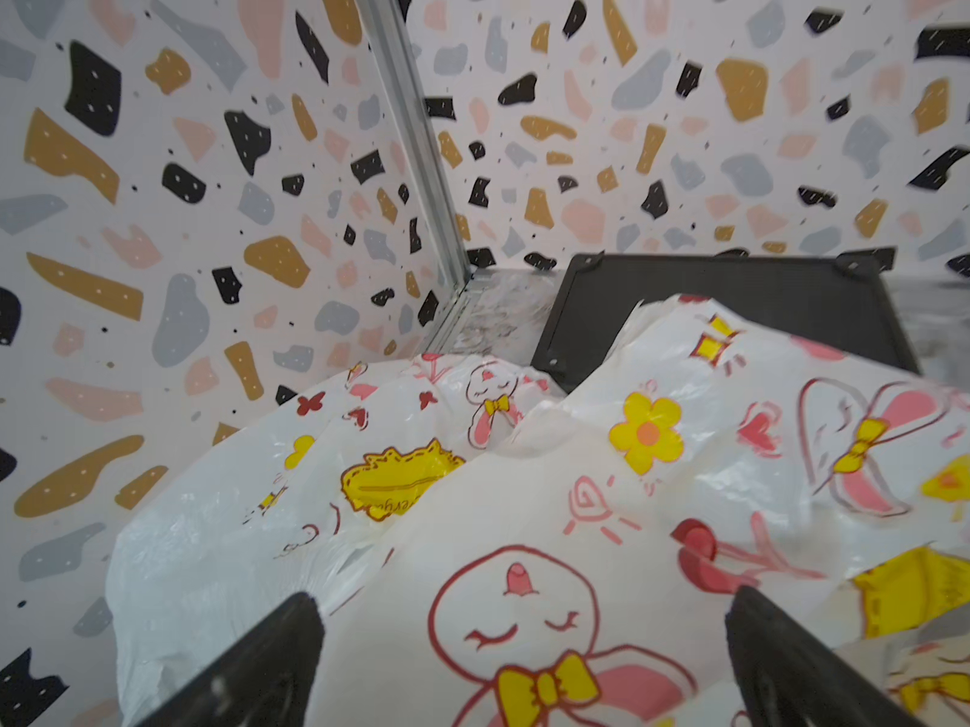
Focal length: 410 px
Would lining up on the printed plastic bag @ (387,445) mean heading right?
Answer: No
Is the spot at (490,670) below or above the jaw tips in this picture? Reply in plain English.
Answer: The spot at (490,670) appears below the jaw tips in the picture.
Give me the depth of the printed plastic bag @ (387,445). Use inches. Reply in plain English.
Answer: About 11.7 inches.
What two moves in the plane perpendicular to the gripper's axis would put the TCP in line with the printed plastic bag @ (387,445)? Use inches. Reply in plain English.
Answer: Move 3.9 inches to the left and 3.5 inches down.
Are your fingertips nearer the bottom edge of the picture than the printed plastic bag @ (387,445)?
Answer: Yes.
